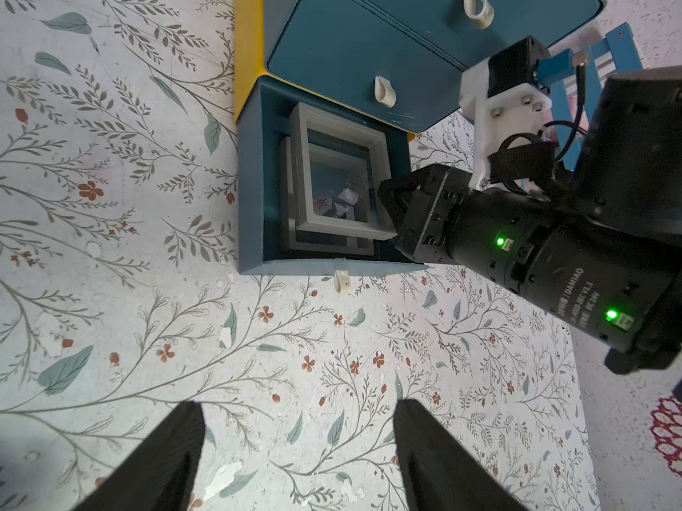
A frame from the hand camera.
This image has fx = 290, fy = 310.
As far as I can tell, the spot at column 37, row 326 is 0.16 m from the camera.
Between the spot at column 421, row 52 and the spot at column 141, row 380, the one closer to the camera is the spot at column 141, row 380.
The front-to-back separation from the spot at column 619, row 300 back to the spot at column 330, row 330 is 0.14 m.
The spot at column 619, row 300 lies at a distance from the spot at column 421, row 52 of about 0.19 m.
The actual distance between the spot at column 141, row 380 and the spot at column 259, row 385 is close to 0.09 m.
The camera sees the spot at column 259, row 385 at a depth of 0.24 m.
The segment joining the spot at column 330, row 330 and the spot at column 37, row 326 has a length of 0.23 m.
